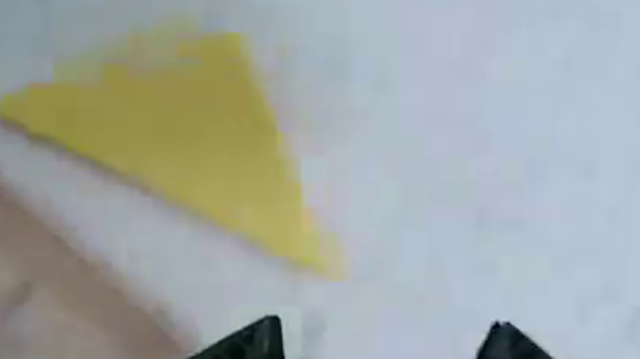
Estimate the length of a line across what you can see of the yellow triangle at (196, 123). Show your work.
True size ≈ 4.5 cm
Endpoints: (161, 194), (239, 37)
Size in the image = √((239 - 161)² + (194 - 37)²) = 175 px
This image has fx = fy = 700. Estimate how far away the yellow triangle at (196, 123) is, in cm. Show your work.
Distance from the camera = focal length × true size / size in the image = 700 × 4.5 / 175 = 18.0 cm
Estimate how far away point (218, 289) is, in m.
0.189
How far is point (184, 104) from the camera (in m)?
0.178
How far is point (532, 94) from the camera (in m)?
0.200
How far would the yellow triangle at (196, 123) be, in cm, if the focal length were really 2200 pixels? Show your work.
Distance from the camera = focal length × true size / size in the image = 2200 × 4.5 / 175 = 56.6 cm
